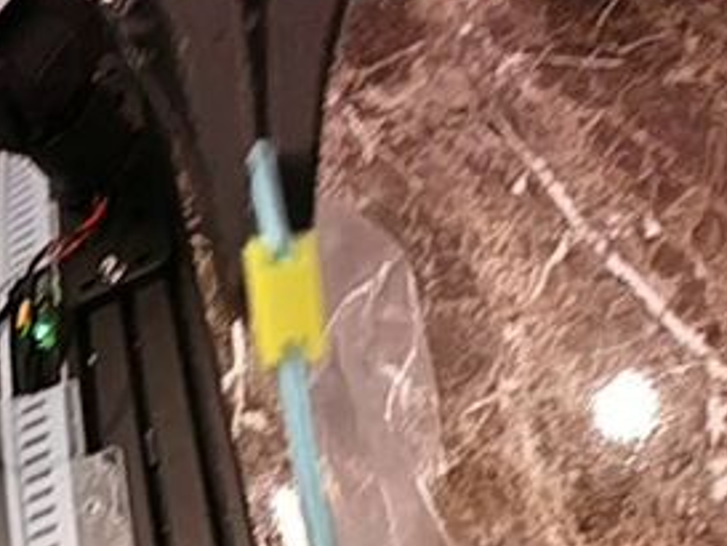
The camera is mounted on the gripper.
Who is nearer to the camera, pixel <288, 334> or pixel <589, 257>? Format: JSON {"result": "pixel <288, 334>"}
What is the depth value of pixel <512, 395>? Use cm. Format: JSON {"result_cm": 38.8}
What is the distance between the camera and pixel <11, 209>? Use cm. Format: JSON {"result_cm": 57.1}
